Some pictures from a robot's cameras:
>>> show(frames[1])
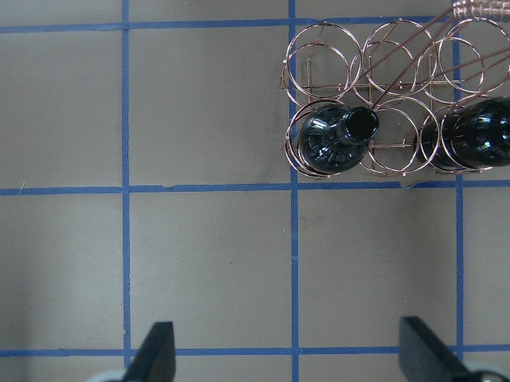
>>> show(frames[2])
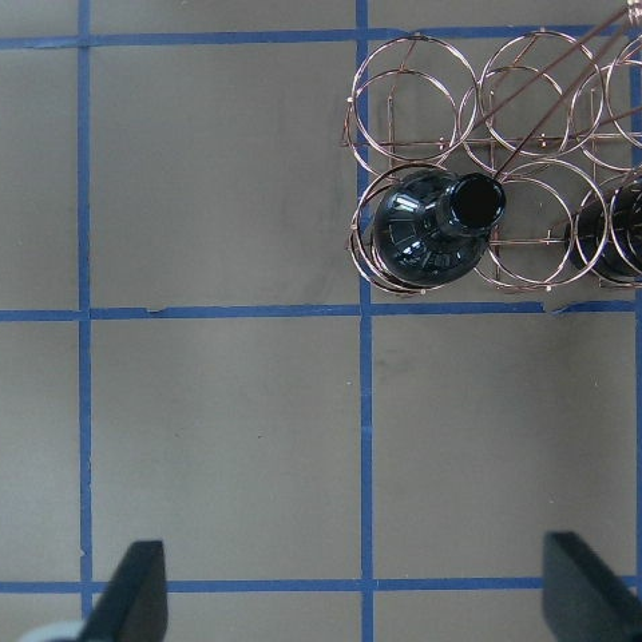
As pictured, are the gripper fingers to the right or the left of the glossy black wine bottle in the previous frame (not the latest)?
left

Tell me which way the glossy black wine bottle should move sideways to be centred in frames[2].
left

